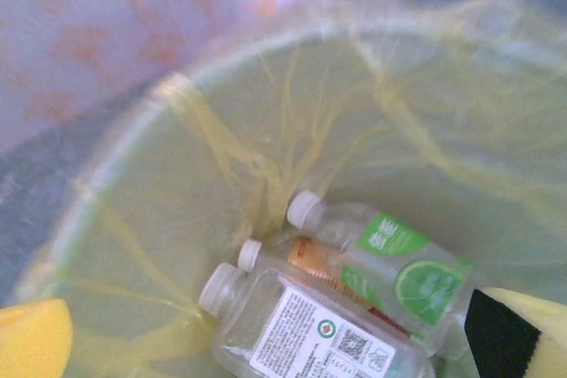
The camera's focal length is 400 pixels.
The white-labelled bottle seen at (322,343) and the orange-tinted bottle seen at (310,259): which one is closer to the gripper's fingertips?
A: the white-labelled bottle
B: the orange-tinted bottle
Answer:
A
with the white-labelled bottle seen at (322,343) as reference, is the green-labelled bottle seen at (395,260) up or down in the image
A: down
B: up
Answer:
B
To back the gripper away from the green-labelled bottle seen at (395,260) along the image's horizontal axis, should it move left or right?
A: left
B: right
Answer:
A
